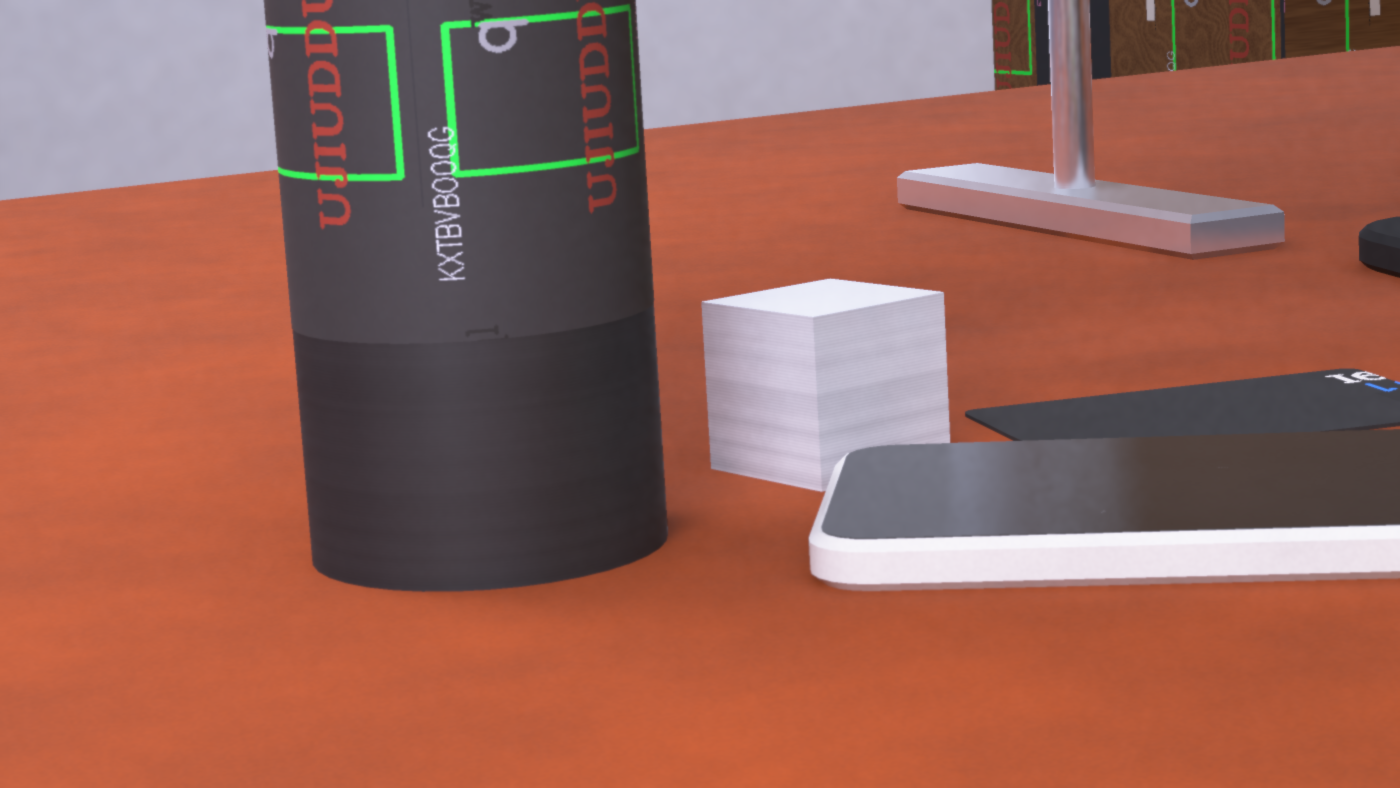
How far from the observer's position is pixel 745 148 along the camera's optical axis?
110.7 centimetres

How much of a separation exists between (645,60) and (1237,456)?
266.7cm

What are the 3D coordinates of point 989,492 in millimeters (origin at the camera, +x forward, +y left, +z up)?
(462, -47, -16)

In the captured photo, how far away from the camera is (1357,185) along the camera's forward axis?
886 millimetres

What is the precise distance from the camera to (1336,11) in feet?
5.499

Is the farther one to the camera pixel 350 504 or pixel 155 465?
pixel 155 465

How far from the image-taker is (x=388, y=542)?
1.487ft

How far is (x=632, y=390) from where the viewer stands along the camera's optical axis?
46.1 cm

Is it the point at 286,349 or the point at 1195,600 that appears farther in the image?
the point at 286,349

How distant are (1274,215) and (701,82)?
236.5 centimetres

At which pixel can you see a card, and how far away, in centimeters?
(1209, 409), 55.4 centimeters

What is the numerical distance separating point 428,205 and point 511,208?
0.013m

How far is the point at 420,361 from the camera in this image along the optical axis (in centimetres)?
44.5

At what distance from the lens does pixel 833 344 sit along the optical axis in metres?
0.504

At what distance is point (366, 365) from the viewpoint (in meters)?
0.449

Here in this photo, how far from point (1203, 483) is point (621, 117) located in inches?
4.35

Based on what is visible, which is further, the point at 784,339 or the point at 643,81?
the point at 643,81

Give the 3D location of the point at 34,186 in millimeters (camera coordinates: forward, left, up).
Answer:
(3335, 779, 243)
